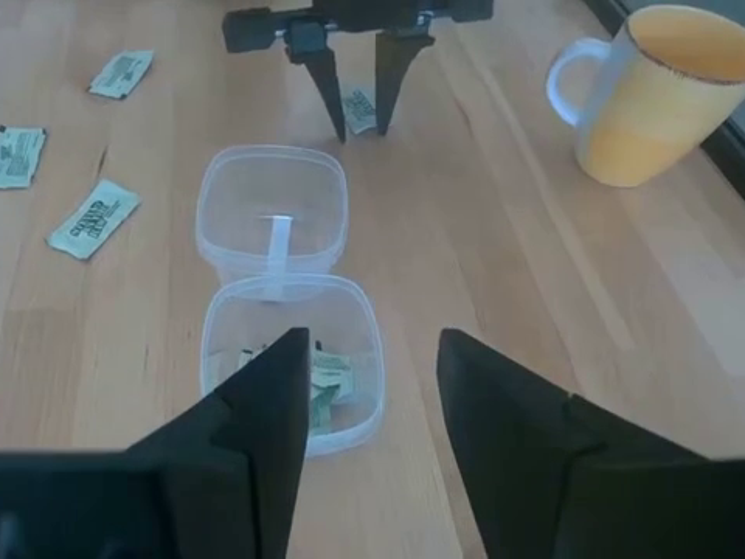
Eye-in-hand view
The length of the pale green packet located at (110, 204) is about 6cm.
